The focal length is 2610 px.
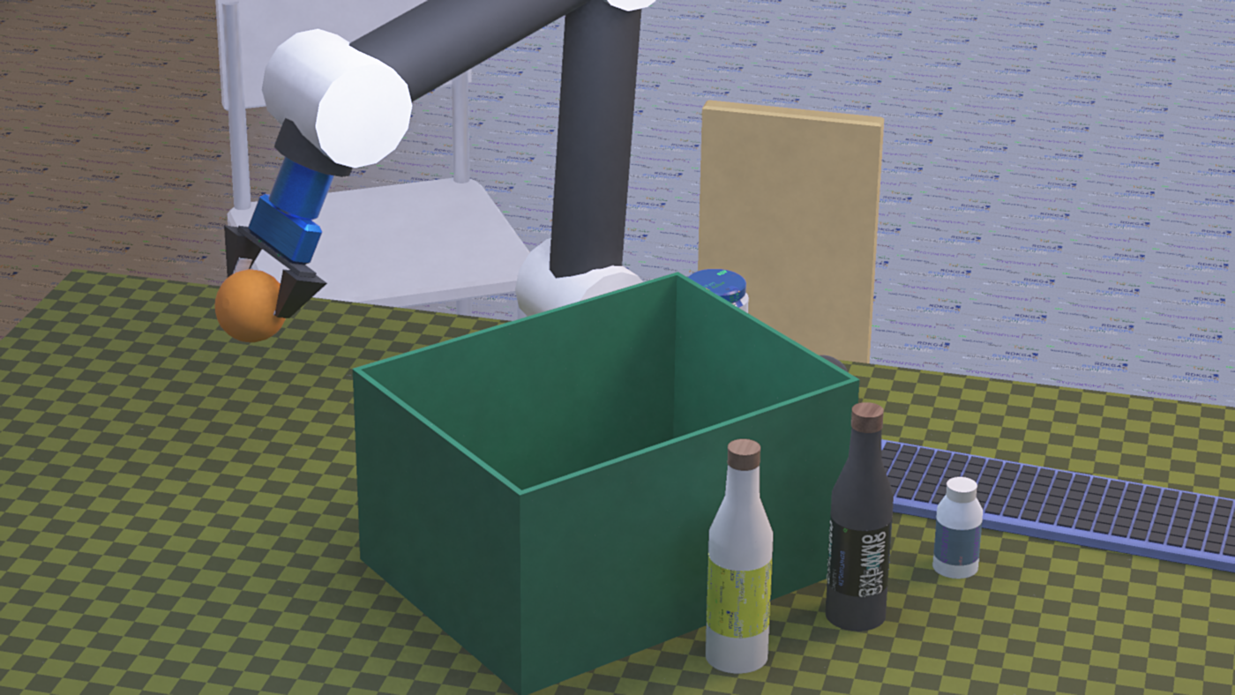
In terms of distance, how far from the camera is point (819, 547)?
103.48 inches

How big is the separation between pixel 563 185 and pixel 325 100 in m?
0.383

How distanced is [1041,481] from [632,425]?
44.3 centimetres

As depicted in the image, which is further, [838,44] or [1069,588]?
[838,44]

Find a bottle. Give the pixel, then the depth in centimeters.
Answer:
[860,529], 251.4 centimeters

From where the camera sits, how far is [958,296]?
5150 mm

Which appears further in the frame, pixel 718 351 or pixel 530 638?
pixel 718 351

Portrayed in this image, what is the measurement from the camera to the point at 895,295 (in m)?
5.155

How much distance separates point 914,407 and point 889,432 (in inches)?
2.68

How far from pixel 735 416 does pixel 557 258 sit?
0.316 meters

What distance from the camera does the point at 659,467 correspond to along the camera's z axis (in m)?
2.451

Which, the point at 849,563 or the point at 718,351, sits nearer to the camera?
the point at 849,563

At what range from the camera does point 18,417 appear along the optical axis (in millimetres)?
2940

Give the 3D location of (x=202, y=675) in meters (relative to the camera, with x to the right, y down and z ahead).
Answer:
(-0.395, 0.312, 2.488)

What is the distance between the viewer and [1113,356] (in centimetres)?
492.5

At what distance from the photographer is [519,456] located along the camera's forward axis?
9.004 feet

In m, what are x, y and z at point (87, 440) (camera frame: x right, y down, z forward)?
(-0.587, 0.103, 2.895)

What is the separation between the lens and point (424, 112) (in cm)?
599.0
